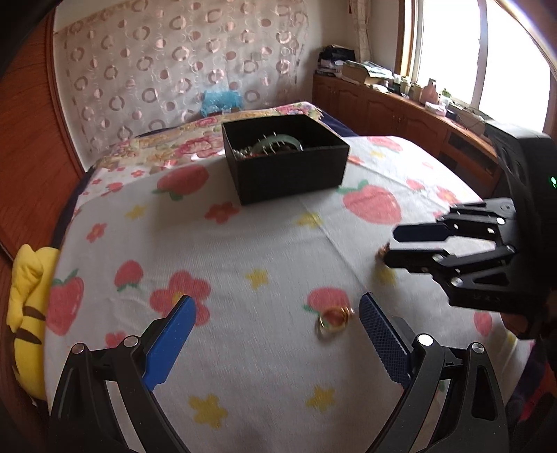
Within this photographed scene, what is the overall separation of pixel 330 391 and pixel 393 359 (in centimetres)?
7.1

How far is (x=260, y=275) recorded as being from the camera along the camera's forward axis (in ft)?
0.568

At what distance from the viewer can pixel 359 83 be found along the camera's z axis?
52.41 inches

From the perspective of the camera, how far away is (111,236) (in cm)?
19.9

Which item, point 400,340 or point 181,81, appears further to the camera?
point 181,81

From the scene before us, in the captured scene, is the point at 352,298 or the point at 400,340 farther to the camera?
the point at 352,298

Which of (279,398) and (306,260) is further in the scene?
(306,260)

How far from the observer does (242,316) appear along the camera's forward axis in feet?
0.489

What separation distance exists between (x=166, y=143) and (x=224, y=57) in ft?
3.745

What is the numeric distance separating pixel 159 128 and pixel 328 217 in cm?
205.5

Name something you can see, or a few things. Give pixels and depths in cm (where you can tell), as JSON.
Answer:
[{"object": "gold ring", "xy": [332, 319]}, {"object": "black open box", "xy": [285, 164], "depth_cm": 20.6}, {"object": "yellow plush toy", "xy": [26, 314]}]

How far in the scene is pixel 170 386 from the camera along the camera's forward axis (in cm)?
10.8

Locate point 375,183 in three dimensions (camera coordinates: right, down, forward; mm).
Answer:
(132, -73, 265)

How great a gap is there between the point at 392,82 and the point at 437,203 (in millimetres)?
1786

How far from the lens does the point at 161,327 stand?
7.7cm

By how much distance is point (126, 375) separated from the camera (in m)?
0.045

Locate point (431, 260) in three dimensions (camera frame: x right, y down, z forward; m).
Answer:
(0.111, 0.017, 0.126)

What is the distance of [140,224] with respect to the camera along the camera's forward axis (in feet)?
0.693
